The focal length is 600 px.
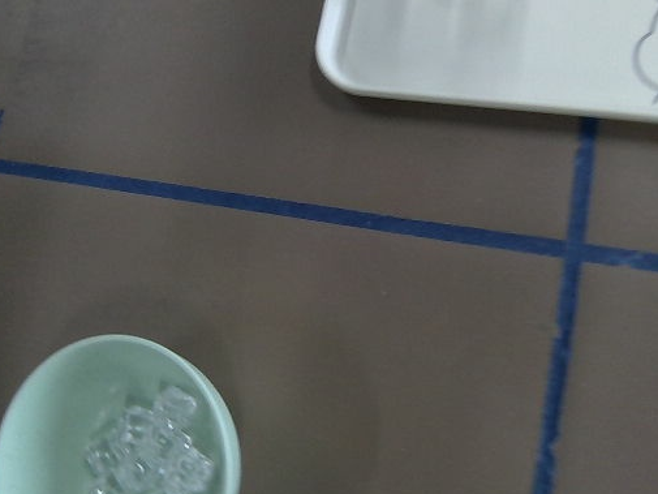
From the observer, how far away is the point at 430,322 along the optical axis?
1.086 feet

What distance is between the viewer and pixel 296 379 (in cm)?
34.4

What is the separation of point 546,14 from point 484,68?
1.86 inches

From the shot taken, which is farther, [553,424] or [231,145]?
[231,145]

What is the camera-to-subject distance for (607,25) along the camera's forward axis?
0.34m

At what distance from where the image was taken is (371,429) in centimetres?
32.7

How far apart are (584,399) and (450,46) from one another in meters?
0.21

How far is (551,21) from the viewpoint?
348 millimetres

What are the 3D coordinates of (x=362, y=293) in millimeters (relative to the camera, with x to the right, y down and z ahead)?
(19, 27, 344)

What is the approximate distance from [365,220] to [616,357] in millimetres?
153

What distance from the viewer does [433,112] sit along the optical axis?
1.168 feet

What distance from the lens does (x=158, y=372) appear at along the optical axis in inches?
13.78

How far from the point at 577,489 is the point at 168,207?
28.5 centimetres

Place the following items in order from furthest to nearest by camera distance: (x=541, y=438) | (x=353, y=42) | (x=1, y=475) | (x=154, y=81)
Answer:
(x=154, y=81)
(x=353, y=42)
(x=1, y=475)
(x=541, y=438)

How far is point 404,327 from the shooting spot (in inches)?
13.16

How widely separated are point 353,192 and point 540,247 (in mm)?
110

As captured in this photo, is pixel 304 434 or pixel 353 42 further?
pixel 353 42

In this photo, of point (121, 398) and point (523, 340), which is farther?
point (121, 398)

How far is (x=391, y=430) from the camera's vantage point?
324 millimetres

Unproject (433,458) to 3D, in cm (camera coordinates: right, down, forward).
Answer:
(5.5, 11.2, 31.6)

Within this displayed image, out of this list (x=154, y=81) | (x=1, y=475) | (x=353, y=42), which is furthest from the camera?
(x=154, y=81)

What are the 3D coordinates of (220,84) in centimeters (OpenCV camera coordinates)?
(-7.1, -10.6, 39.7)

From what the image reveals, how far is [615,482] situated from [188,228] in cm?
27.8
